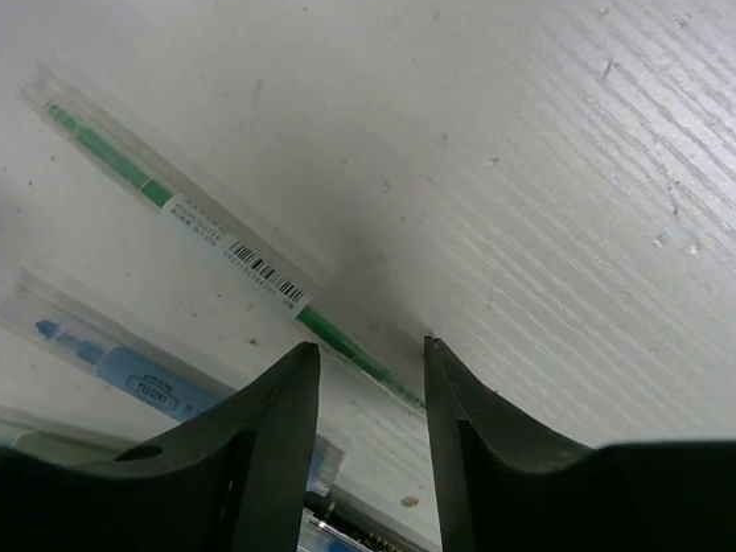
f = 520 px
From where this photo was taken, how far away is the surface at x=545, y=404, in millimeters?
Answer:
148 mm.
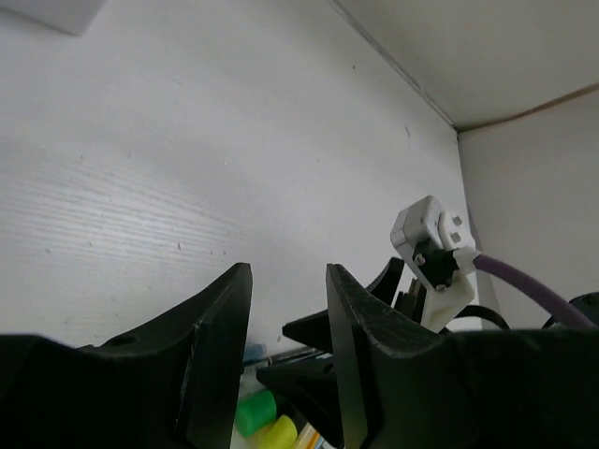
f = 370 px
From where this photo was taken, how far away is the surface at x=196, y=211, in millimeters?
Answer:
310 mm.
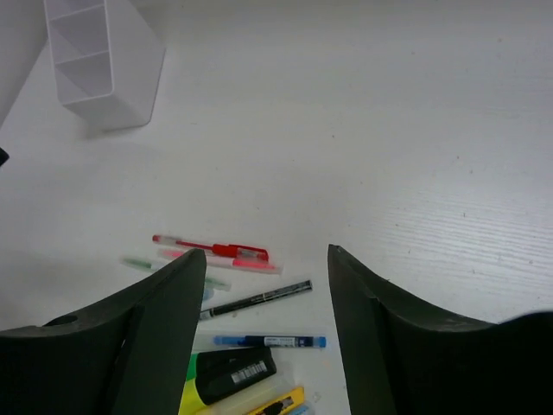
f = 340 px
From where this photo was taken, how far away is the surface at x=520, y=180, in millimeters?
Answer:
308 mm.
